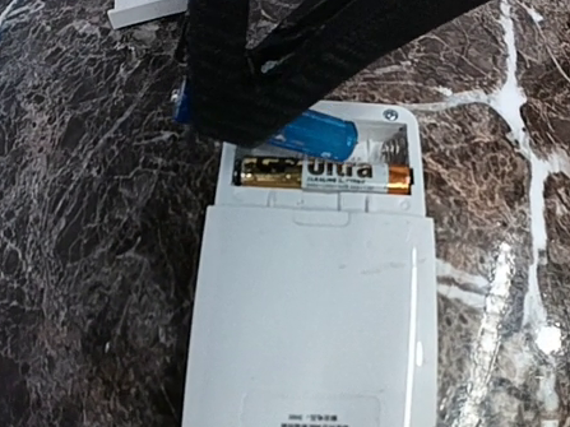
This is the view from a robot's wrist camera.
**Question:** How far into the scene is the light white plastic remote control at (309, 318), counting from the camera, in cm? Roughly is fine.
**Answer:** 9 cm

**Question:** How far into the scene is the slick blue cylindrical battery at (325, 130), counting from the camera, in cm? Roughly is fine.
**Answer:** 10 cm

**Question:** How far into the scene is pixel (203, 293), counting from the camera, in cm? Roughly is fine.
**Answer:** 9 cm

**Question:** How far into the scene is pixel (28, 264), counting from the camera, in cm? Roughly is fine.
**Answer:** 12 cm

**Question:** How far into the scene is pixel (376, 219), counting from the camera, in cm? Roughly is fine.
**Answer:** 10 cm

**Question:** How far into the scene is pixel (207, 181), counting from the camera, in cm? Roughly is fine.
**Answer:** 12 cm

